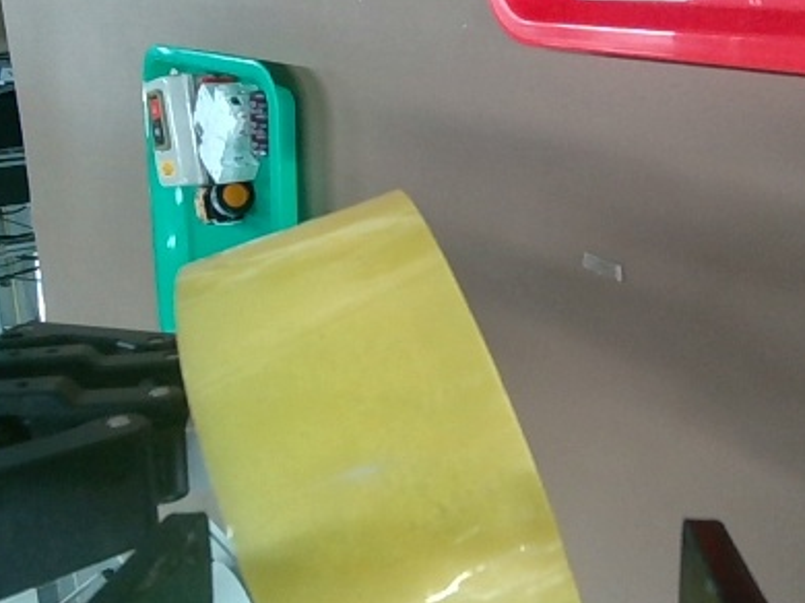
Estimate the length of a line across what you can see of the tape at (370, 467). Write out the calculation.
True size ~ 5.9 cm
Edges: (235, 527), (517, 423)
Size in the image = sqrt((517 - 235)**2 + (527 - 423)**2) = 301 px
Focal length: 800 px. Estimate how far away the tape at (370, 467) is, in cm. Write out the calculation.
Distance from the camera = focal length * true size / size in the image = 800 * 5.9 / 301 = 15.7 cm
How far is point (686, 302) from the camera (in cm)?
41.0
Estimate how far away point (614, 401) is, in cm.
45.6
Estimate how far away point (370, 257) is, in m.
0.181
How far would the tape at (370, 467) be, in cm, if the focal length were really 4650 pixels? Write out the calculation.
Distance from the camera = focal length * true size / size in the image = 4650 * 5.9 / 301 = 91.1 cm
